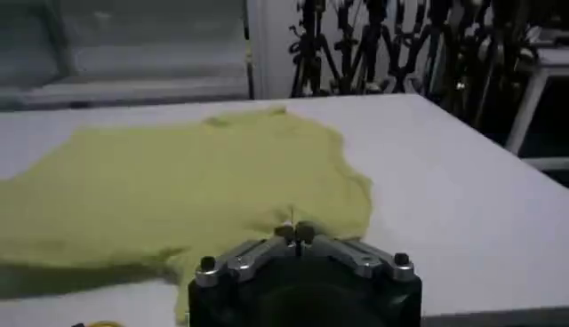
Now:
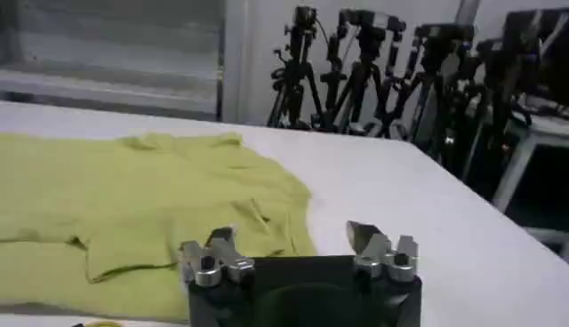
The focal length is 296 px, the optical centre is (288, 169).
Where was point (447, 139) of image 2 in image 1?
[458, 85]
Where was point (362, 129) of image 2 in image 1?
[378, 87]
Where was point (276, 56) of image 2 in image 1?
[291, 32]
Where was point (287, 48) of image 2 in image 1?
[300, 23]
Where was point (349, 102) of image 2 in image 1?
[363, 64]
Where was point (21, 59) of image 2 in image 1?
[75, 73]
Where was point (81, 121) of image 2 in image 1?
[163, 114]
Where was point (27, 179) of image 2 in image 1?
[159, 155]
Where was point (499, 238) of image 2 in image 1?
[479, 152]
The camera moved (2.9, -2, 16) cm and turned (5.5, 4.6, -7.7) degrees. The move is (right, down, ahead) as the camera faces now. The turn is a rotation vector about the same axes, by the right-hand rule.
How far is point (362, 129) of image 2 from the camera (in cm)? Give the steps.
Match in image 1: (378, 87)
Lens distortion: small
Without the rotation = (378, 87) rotated by (-5.5, -4.6, 7.7) degrees = (359, 129)
Parallax in x = 359 - 362 = -3 px, too small to triangulate
Depth ≈ 124.8 cm
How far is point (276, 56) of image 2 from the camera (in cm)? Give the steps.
Match in image 1: (291, 32)
Lens distortion: small
Without the rotation = (291, 32) rotated by (-5.5, -4.6, 7.7) degrees = (283, 65)
Parallax in y = 65 - 56 = 9 px, too small to triangulate
Depth ≈ 141.6 cm
